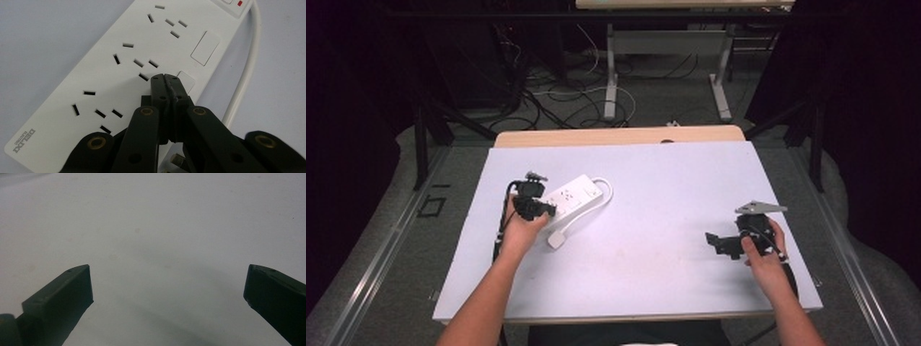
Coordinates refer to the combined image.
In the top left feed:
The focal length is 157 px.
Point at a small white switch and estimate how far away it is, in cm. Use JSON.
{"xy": [187, 79], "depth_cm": 11.8}
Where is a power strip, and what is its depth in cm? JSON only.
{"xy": [108, 72], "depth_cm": 11.0}
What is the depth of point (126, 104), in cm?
10.7
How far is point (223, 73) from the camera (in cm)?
15.1
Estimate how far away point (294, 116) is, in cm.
15.5
